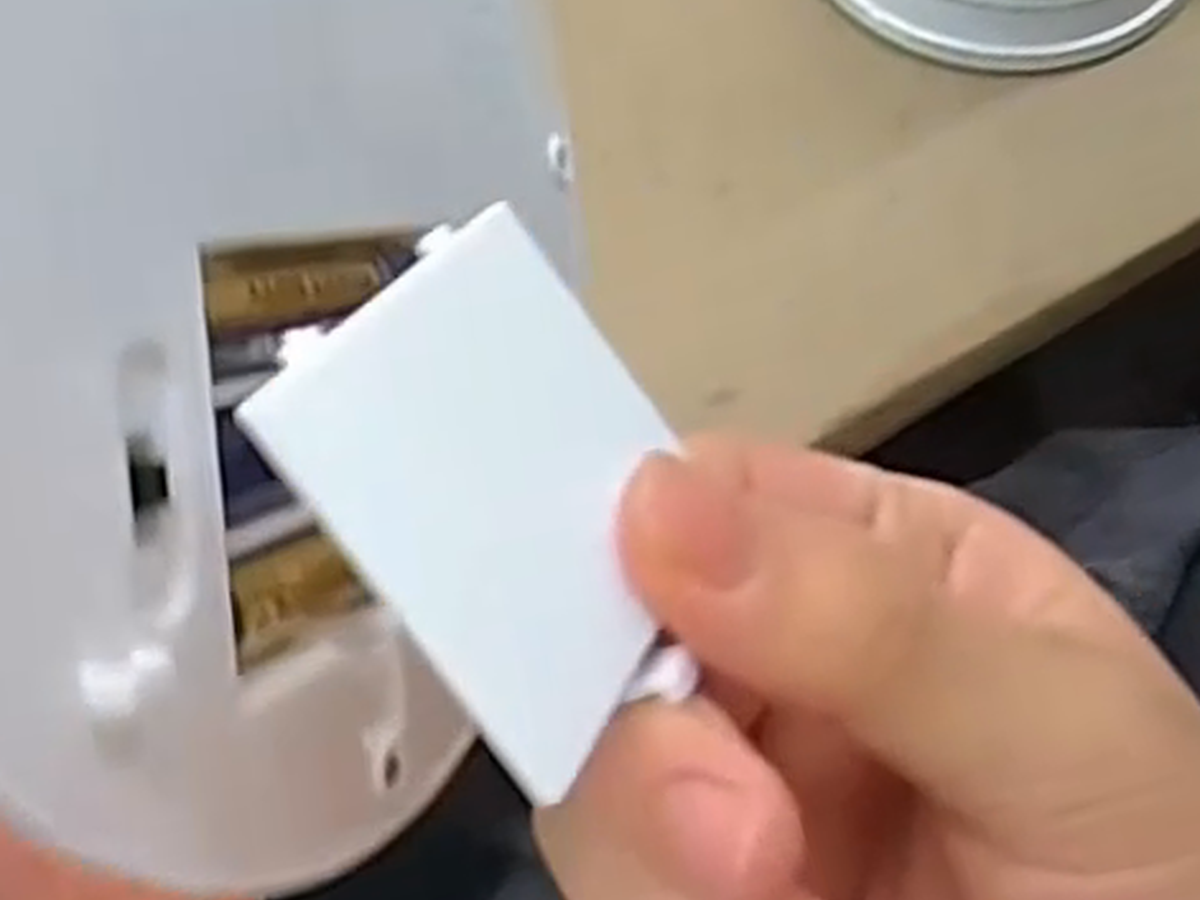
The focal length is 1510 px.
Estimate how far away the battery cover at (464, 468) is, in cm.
16.0
